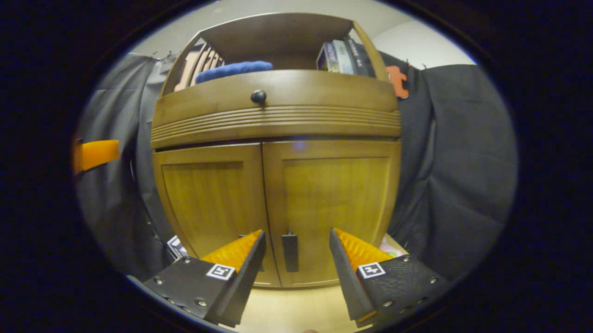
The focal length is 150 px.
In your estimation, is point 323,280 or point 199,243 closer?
point 199,243

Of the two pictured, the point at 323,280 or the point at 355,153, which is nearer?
the point at 355,153

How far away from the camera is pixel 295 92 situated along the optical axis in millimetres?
234

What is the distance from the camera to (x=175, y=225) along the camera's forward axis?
26.5 cm

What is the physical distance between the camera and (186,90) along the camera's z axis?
0.217 m

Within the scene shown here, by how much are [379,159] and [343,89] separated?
0.555ft

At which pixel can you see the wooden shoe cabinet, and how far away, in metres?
(278, 120), 0.238 metres

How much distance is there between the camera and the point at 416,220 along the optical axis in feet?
2.618

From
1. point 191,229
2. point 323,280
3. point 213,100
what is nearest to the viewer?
point 213,100

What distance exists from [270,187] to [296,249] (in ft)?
0.556

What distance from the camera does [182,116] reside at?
8.94 inches

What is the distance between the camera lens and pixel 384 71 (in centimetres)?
26.1

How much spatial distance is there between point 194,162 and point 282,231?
0.764 feet

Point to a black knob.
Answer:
(258, 95)

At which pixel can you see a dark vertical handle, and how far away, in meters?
(290,251), 0.285 meters

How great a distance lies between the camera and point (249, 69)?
0.778 feet

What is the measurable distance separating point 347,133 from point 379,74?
254 mm

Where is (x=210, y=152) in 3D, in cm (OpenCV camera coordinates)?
(-15.6, -3.6, 23.4)

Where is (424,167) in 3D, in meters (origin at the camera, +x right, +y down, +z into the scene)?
(0.853, -0.020, 0.732)

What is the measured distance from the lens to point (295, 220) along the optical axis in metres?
0.277
